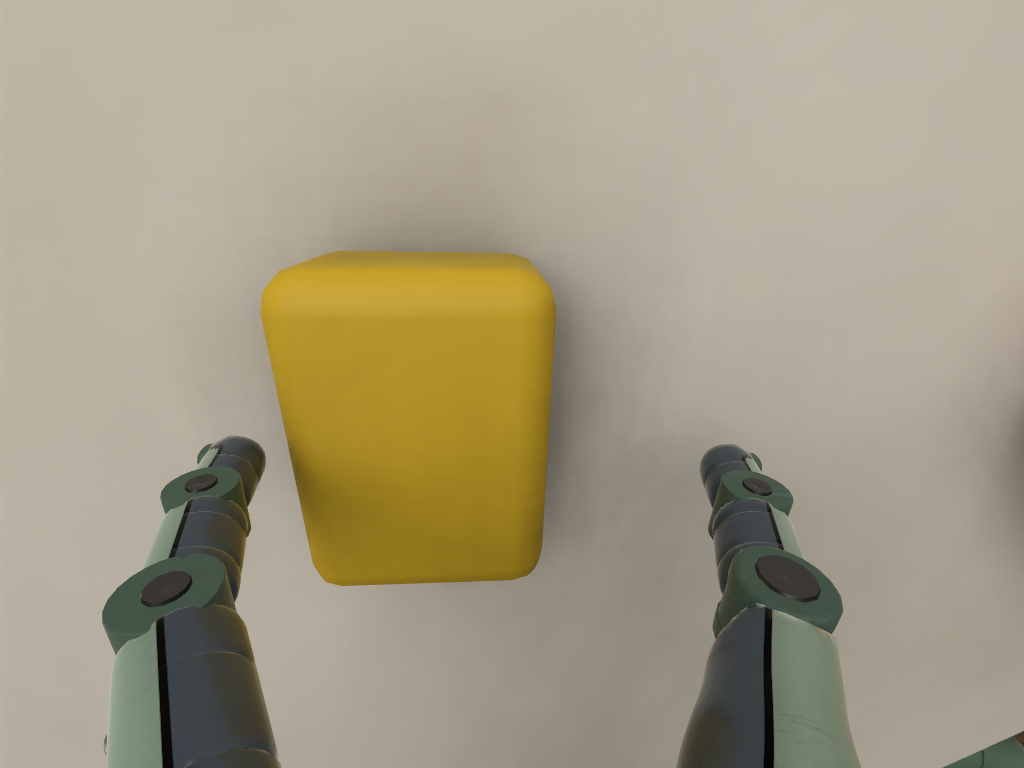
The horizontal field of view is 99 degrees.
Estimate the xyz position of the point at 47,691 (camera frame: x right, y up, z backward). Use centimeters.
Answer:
(-17.1, -11.3, -16.1)

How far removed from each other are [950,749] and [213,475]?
0.342 metres

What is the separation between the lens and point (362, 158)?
99 millimetres

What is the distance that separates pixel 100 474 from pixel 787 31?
20.9 centimetres

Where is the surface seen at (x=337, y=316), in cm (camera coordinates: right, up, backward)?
(-3.0, 1.2, -7.5)

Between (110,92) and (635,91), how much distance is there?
112mm

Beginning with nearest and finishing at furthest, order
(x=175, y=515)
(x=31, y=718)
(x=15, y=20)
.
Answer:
(x=175, y=515) < (x=15, y=20) < (x=31, y=718)

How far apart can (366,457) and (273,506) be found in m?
0.070

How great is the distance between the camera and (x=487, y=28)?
9.1 centimetres

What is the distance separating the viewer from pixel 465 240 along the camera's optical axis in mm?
108

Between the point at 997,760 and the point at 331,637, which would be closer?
the point at 331,637

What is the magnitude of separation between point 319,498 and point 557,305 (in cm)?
7.3

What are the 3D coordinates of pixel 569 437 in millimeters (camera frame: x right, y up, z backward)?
(17, -16, -132)

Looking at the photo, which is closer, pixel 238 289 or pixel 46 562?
pixel 238 289

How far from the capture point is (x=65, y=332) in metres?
0.111

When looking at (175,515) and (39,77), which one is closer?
(175,515)

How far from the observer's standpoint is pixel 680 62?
0.314 feet

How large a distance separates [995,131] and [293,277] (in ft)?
0.533

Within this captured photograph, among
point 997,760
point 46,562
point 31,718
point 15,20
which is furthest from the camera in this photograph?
point 997,760

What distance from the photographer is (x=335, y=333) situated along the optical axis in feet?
0.250

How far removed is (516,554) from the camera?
0.099 metres

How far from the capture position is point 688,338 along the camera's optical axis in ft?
0.398

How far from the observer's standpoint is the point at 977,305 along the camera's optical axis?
0.403 feet
